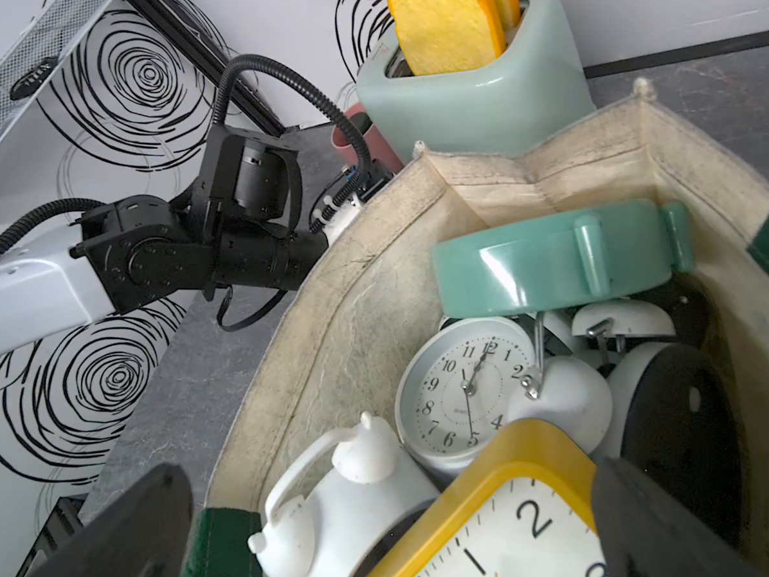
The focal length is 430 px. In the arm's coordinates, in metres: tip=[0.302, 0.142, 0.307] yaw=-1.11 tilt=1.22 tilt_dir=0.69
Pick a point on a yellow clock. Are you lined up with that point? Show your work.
Yellow clock: pixel (499, 558)
Spot straight below the gripper: (524, 535)
Gap right in the image ≈ -0.012 m
Gap up in the image ≈ -0.005 m
Image right, in the arm's axes = (cos(yaw), sin(yaw)) = (cos(-1.11), sin(-1.11)) = (0.445, -0.896)
Image up, in the arm's axes = (-sin(yaw), cos(yaw)) = (0.896, 0.445)
Move = gap right · image right + gap up · image up = -0.012 · (0.445, -0.896) + (-0.005) · (0.896, 0.445) = (-0.010, 0.009) m
Goal = tip + move = (0.302, 0.142) + (-0.010, 0.009) = (0.292, 0.151) m
Length of the move = √((-0.010)² + 0.009²) = 0.013 m
Lined up (within 0.02 m)? 0.013 < 0.02, so yes
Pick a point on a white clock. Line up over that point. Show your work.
White clock: pixel (461, 378)
Spot straight below the gripper: (524, 535)
Gap right in the image ≈ -0.054 m
Gap up in the image ≈ 0.095 m
Image right, in the arm's axes = (cos(yaw), sin(yaw)) = (cos(-1.11), sin(-1.11)) = (0.445, -0.896)
Image up, in the arm's axes = (-sin(yaw), cos(yaw)) = (0.896, 0.445)
Move = gap right · image right + gap up · image up = -0.054 · (0.445, -0.896) + 0.095 · (0.896, 0.445) = (0.061, 0.091) m
Goal = tip + move = (0.302, 0.142) + (0.061, 0.091) = (0.363, 0.233) m
Length of the move = √(0.061² + 0.091²) = 0.110 m
Lined up already (within 0.02 m)? 0.110 ≥ 0.02, so no
